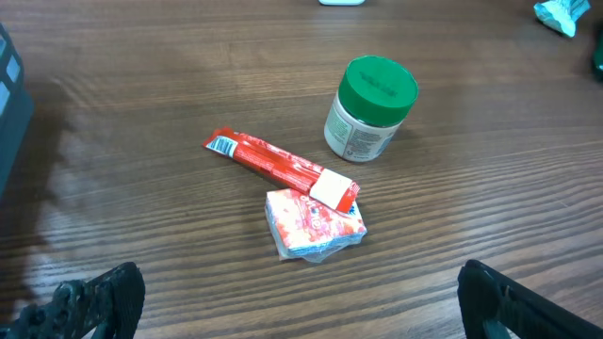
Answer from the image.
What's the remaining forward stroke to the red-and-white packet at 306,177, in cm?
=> 15.5 cm forward.
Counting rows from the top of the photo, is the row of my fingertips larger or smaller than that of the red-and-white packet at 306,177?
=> The row number is larger for the fingertips.
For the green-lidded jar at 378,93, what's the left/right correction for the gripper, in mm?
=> Best guess: 63 mm right.
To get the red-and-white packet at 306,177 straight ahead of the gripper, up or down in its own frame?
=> The gripper should go down.
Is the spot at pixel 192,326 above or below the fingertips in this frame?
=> In the frame, the spot at pixel 192,326 is below the fingertips.
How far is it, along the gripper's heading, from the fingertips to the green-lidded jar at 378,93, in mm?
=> Roughly 185 mm ahead of the tips.
